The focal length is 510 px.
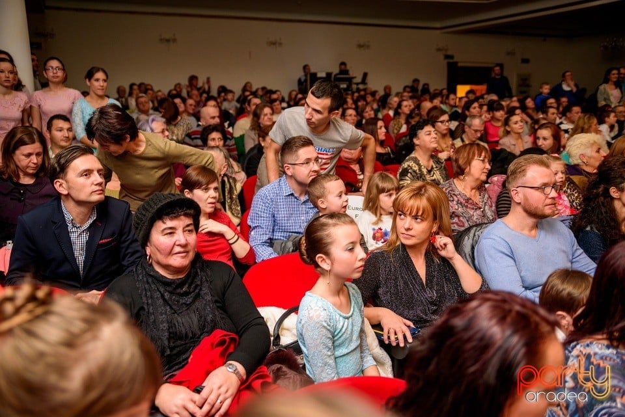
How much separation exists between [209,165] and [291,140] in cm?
53

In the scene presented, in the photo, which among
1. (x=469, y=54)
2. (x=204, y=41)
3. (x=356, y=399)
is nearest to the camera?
(x=356, y=399)

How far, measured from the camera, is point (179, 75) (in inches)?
491

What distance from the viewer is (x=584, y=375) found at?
133 centimetres

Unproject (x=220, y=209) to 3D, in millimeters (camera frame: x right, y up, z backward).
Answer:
(-568, -4, -3162)

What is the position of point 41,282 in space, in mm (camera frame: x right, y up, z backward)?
(-1255, -341, -2381)

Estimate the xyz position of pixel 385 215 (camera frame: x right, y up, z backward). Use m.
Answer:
(0.48, -0.04, -3.40)

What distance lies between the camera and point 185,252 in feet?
6.07

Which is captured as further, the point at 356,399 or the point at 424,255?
the point at 424,255

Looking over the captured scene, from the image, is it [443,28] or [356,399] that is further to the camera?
[443,28]

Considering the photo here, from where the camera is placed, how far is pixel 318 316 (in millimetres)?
1881

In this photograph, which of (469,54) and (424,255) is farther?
(469,54)

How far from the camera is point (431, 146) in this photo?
13.5 feet

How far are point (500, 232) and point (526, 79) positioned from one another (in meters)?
15.8

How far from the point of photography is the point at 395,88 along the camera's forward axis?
14820 millimetres

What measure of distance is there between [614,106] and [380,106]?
496cm

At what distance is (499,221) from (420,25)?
13.1 m

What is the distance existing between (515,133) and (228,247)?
14.2 feet

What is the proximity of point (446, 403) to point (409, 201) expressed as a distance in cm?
143

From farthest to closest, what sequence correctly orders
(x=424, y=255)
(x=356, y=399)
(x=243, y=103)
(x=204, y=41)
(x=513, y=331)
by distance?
(x=204, y=41) > (x=243, y=103) > (x=424, y=255) > (x=513, y=331) > (x=356, y=399)

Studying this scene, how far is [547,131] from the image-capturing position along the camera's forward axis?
4852 mm

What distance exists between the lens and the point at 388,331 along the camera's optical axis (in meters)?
2.08

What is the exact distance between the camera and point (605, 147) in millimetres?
4812
